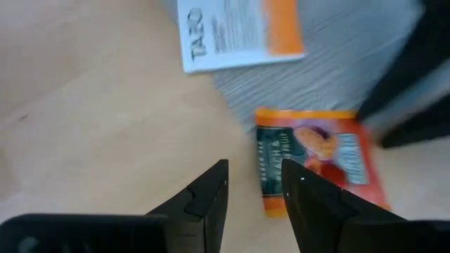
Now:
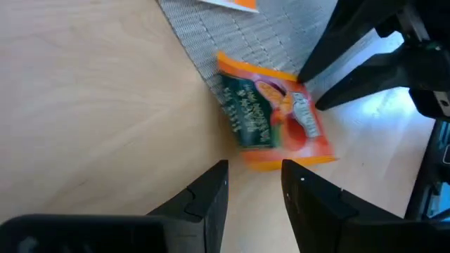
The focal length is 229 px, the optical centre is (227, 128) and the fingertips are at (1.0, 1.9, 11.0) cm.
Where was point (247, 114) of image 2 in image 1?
[279, 163]
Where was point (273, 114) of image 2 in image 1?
[308, 161]
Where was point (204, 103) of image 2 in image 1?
[243, 155]
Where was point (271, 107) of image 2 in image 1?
[306, 155]
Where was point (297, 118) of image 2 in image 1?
[338, 164]
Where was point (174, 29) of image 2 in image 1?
[222, 95]
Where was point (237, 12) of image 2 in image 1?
[280, 63]
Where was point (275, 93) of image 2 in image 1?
[316, 139]
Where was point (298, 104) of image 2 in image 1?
[343, 148]
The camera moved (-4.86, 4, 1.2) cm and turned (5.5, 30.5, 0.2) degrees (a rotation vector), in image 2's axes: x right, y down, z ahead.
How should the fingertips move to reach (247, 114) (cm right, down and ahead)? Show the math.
Same point in image 1: (279, 163)
Lens distortion: small
Without the rotation = (279, 163) rotated by (-5.5, -30.5, -0.2) degrees = (154, 188)
Shift in x = 154 − 247 = -93 px
Pixels from centre = 154 − 227 = -73 px
Depth = (focal length × move right − pixels from centre × move ahead) ÷ shift = (229 × (-4.86) − (-73) × 1.2) ÷ (-93) = (-1112.94 − (-87.6)) ÷ (-93) = -1025.34 ÷ (-93) = 11.0 cm
Right of the camera = (x − centre x) × depth ÷ focal length = (247 − 227) × 11.0 ÷ 229 = 1.0 cm
Down from the camera = (y − centre y) × depth ÷ focal length = (114 − 128) × 11.0 ÷ 229 = -0.7 cm
From the fingertips = (right, down, depth) − fingertips = (1.0, -0.7, 11.0) − (1.0, 1.9, 11.0) = (0.0, -2.6, 0.0) cm
If I closed now, would that point be between the fingertips? no
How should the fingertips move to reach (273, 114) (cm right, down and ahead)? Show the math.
Same point in image 1: (308, 161)
Lens distortion: small
Without the rotation = (308, 161) rotated by (-5.5, -30.5, -0.2) degrees = (183, 182)
Shift in x = 183 − 273 = -90 px
Pixels from centre = 183 − 227 = -44 px
Depth = (focal length × move right − pixels from centre × move ahead) ÷ shift = (229 × (-4.86) − (-44) × 1.2) ÷ (-90) = (-1112.94 − (-52.8)) ÷ (-90) = -1060.14 ÷ (-90) = 11.8 cm
Right of the camera = (x − centre x) × depth ÷ focal length = (273 − 227) × 11.8 ÷ 229 = 2.4 cm
Down from the camera = (y − centre y) × depth ÷ focal length = (114 − 128) × 11.8 ÷ 229 = -0.7 cm
From the fingertips = (right, down, depth) − fingertips = (2.4, -0.7, 11.8) − (1.0, 1.9, 11.0) = (1.4, -2.6, 0.8) cm
If I closed now, would that point be between the fingertips? no
